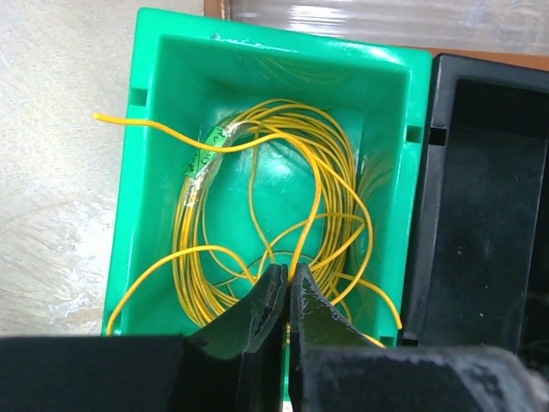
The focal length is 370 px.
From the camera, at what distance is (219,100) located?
0.214 m

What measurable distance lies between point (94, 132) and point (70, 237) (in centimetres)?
6.3

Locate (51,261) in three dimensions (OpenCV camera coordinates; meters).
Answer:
(-0.131, 0.033, 0.229)

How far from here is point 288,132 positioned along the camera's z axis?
0.207 m

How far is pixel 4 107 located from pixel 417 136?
228 millimetres

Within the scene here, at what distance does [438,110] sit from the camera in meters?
0.146

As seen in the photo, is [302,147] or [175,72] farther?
[302,147]

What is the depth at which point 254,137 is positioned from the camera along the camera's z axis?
208 millimetres

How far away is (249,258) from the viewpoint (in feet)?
0.739

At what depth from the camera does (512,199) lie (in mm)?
222

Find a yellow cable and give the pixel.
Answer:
(186,233)

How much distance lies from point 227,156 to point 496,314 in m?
0.198

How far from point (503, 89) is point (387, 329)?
0.379 ft

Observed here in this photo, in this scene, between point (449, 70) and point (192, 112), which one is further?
point (192, 112)

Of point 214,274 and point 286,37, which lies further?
point 214,274

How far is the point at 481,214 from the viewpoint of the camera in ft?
0.730

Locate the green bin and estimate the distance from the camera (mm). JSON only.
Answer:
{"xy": [267, 64], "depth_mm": 160}

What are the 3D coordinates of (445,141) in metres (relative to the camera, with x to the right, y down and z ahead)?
(0.071, -0.027, 0.146)

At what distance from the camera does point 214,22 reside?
147mm
